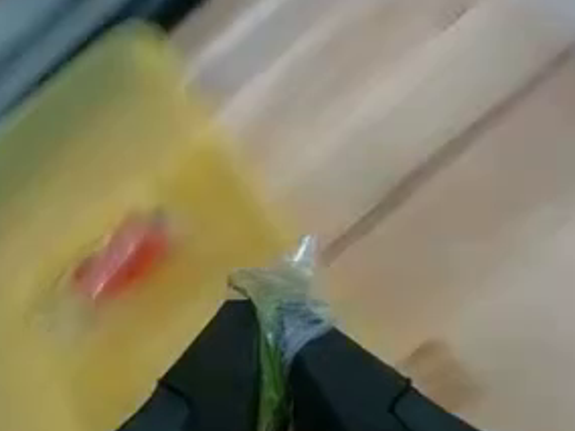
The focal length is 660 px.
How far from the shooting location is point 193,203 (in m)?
0.271

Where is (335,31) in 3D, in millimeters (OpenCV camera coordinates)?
(19, -77, 278)

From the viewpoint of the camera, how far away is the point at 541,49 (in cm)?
24.8

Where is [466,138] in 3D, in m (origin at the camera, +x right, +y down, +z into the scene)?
(0.063, -0.028, 0.246)

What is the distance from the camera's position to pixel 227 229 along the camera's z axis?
0.262 meters

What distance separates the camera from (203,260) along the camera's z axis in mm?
261

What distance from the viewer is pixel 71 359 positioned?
264mm

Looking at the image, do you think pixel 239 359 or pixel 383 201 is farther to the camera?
pixel 383 201

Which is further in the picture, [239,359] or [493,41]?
[493,41]

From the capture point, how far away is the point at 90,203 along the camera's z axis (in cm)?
27.8

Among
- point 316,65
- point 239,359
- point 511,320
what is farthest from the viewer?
point 316,65

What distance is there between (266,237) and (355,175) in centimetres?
4.1

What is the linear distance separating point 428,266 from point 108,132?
0.433 feet

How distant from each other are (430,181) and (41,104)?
0.143 m

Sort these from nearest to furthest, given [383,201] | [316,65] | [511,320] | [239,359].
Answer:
[239,359] < [511,320] < [383,201] < [316,65]

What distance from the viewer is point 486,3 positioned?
0.261 metres

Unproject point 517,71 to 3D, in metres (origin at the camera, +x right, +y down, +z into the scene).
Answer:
(0.082, -0.052, 0.248)

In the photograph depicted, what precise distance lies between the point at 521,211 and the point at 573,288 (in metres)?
0.030

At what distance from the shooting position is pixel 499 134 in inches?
9.56

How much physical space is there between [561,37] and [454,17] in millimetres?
39

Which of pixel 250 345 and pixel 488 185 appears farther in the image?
pixel 488 185

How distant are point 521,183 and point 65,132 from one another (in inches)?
6.45

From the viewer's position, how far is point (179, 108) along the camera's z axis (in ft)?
0.892
